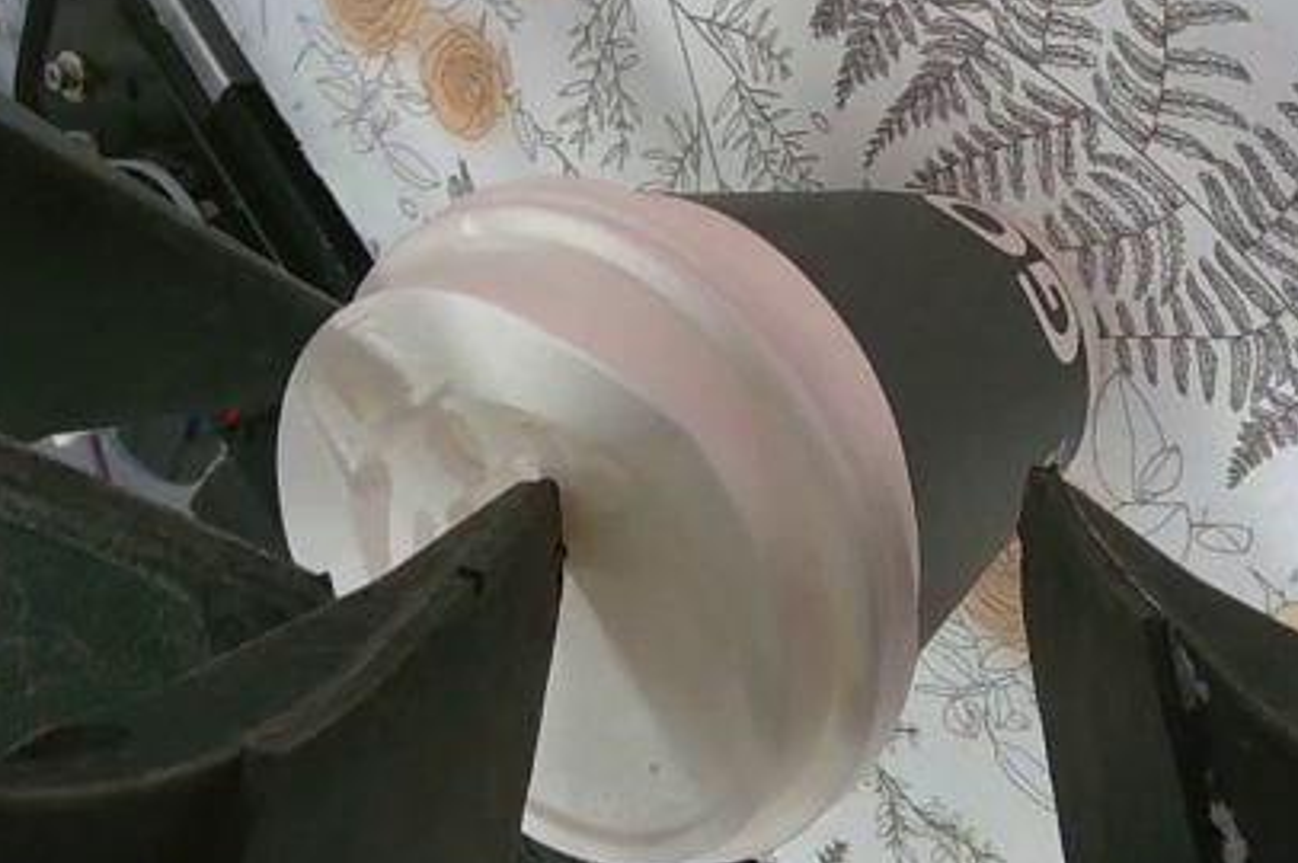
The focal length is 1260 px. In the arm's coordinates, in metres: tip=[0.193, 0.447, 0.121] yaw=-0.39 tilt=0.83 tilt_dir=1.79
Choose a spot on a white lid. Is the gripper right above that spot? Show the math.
White lid: pixel (599, 340)
Where the gripper would land: (791, 507)
Error right in the picture ~ -0.011 m
Error up in the picture ~ 0.022 m
Picture right, in the arm's axes = (cos(yaw), sin(yaw)) = (cos(-0.39), sin(-0.39)) = (0.925, -0.380)
Picture up, in the arm's axes = (-sin(yaw), cos(yaw)) = (0.380, 0.925)
Move = error right * picture right + error up * picture up = -0.011 * (0.925, -0.380) + 0.022 * (0.380, 0.925) = (-0.002, 0.025) m
Goal = tip + move = (0.193, 0.447) + (-0.002, 0.025) = (0.191, 0.472) m
Length of the move = sqrt((-0.002)**2 + 0.025**2) = 0.025 m
Lined up (within 0.02 m)? 0.025 >= 0.02, so no
